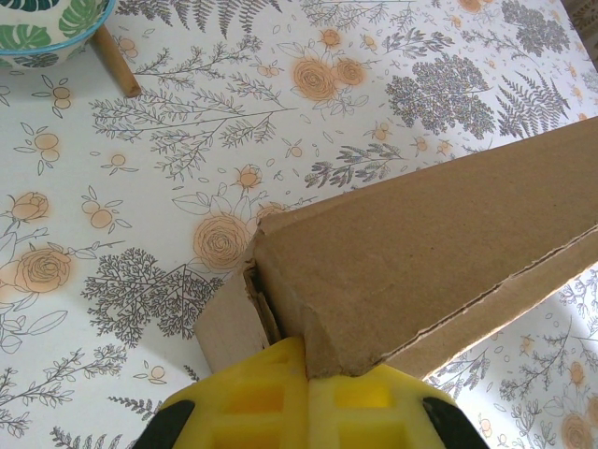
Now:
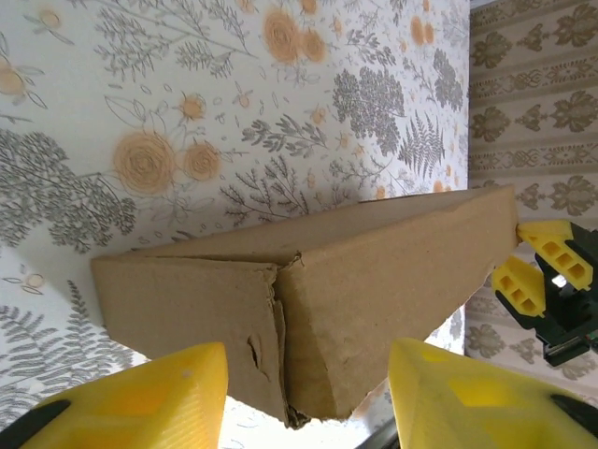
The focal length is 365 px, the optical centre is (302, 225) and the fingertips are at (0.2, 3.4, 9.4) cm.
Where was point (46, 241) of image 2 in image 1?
[158, 335]
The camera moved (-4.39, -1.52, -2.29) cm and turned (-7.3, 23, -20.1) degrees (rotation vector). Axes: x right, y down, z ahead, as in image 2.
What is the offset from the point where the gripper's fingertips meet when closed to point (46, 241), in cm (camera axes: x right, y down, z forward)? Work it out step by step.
Match in image 1: (158, 335)
Lens distortion: small
Corrected for the turn = (158, 335) rotated by (7.3, -23, 20.1) degrees = (-81, 210)
Disparity in x = -81 - 46 = -127 px
Pixels from centre = -81 - 302 = -383 px
Depth = (focal length * move right - pixels from centre * move ahead) / disparity = (365 * (-4.39) - (-383) * (-2.29)) / (-127) = (-1602.35 - 877.07) / (-127) = -2479.42 / (-127) = 19.5 cm
Right of the camera: about -13.9 cm
Down from the camera: about 0.9 cm
Offset = (right, down, depth) - fingertips = (-13.9, 0.9, 19.5) - (0.2, 3.4, 9.4) = (-14.1, -2.5, 10.1) cm
Between the fingers? no
